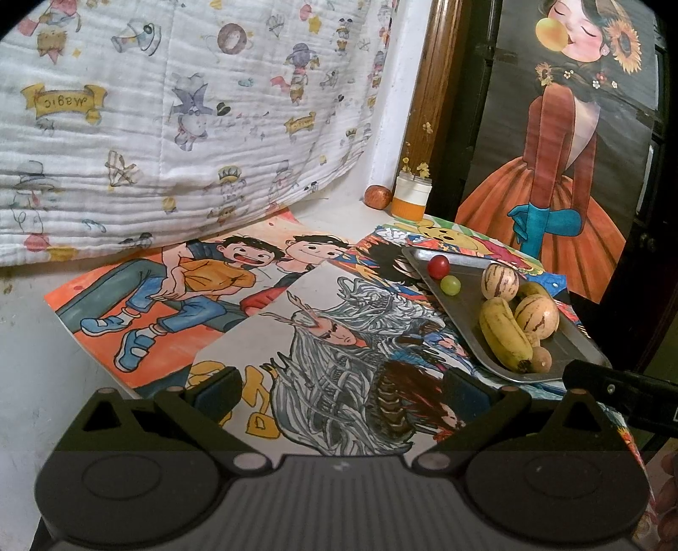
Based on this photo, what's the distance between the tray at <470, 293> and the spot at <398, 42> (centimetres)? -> 68.1 centimetres
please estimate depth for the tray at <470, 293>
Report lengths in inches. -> 15.4 inches
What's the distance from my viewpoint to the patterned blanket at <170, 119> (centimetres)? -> 21.1 centimetres
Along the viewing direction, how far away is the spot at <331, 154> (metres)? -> 0.506 metres
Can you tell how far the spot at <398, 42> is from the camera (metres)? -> 0.605 metres
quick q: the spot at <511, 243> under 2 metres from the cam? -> yes
